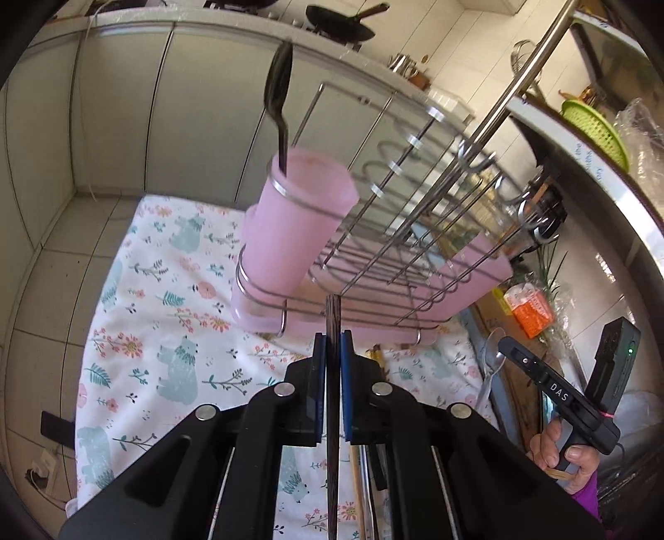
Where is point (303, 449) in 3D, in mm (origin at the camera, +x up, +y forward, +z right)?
(-159, 191, -26)

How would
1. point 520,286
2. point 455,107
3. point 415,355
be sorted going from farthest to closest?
point 455,107, point 520,286, point 415,355

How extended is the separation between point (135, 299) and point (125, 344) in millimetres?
47

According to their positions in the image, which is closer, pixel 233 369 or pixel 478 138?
pixel 233 369

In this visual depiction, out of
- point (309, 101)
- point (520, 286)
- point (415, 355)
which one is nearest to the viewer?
point (415, 355)

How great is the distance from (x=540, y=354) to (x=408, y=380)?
17.94 inches

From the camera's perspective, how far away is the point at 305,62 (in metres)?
0.592

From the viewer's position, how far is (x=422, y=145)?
3.028 ft

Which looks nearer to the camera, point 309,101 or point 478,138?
point 478,138

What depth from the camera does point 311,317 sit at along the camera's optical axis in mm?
250

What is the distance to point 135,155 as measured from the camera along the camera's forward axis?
0.647m

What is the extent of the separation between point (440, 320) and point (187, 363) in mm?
291

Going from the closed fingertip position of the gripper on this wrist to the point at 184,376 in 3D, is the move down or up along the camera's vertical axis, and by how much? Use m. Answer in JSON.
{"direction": "down", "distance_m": 0.055}

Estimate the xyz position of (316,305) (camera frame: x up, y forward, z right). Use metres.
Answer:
(-0.031, 0.254, -0.016)

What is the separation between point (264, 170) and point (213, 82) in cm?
40.3

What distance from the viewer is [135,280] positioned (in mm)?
203

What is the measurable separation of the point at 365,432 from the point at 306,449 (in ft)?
0.567

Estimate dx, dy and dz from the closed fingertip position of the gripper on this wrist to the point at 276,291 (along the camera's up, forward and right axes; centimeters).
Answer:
(2.0, 8.9, -4.8)

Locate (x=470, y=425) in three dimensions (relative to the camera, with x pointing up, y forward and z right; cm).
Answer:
(-4.4, 5.7, 4.1)

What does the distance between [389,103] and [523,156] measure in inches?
20.83

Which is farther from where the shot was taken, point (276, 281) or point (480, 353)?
point (480, 353)

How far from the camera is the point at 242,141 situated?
30.27 inches

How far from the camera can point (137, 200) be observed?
0.801m

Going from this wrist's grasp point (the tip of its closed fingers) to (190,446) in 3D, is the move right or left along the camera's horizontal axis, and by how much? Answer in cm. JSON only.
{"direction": "left", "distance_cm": 3.7}

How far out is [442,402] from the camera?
290 mm

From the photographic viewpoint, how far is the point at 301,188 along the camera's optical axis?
142 millimetres

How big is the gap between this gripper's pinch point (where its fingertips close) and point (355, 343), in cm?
17.0
